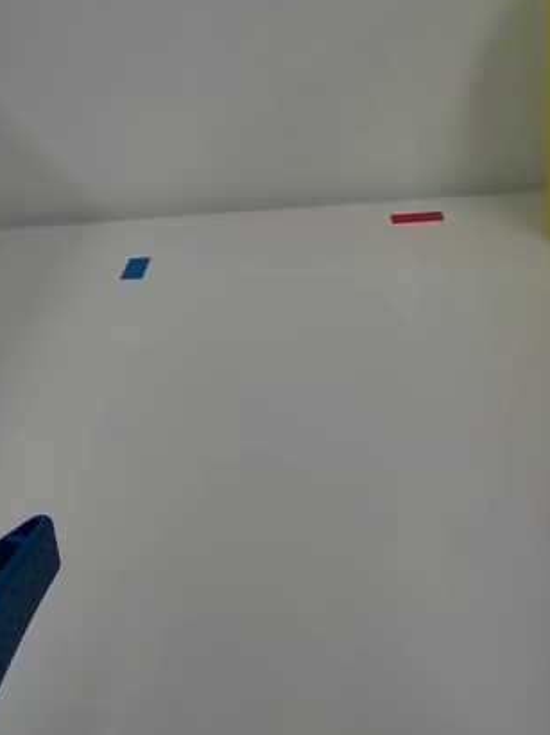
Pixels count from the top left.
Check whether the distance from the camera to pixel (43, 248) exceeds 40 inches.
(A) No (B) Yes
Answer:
A
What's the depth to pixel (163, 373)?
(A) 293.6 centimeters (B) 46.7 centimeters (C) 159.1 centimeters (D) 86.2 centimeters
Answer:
B
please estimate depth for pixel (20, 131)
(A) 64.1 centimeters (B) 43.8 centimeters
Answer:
A
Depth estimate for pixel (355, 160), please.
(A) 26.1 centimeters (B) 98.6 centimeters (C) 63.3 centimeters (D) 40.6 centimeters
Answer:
C
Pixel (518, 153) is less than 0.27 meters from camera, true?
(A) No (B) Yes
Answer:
A
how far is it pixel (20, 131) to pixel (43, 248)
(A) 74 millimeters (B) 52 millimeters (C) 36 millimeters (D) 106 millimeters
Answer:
D
